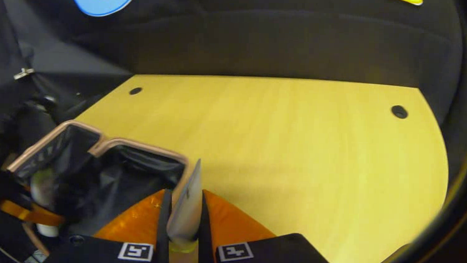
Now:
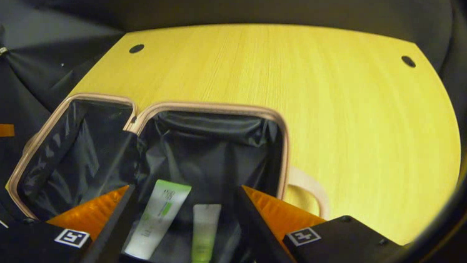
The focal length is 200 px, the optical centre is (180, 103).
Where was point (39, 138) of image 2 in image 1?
[36, 147]
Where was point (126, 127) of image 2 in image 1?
[90, 150]
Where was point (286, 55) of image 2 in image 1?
[255, 107]
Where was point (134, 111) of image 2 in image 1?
[100, 140]
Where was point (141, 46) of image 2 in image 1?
[140, 89]
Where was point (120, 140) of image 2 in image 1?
[83, 158]
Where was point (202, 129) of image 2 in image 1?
[139, 163]
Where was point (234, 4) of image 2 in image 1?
[218, 57]
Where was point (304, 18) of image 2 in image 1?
[286, 69]
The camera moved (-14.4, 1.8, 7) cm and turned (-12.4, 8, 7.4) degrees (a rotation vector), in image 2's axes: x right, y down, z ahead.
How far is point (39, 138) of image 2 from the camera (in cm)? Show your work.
Same point in image 1: (36, 147)
Lens distortion: too large to triangulate
Depth by eye: about 31.1 cm
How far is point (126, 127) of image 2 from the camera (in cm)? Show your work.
Same point in image 1: (90, 150)
Lens distortion: too large to triangulate
Depth by eye: about 28.5 cm
